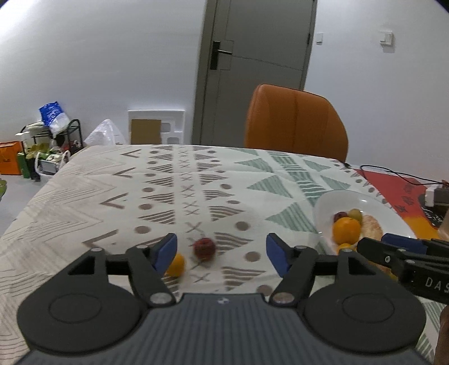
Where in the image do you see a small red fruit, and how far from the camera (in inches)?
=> (204, 248), 9 in
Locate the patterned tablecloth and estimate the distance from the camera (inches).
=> (168, 182), 14 in
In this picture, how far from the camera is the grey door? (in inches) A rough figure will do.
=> 58 in
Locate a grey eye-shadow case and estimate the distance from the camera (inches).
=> can't see any grey eye-shadow case
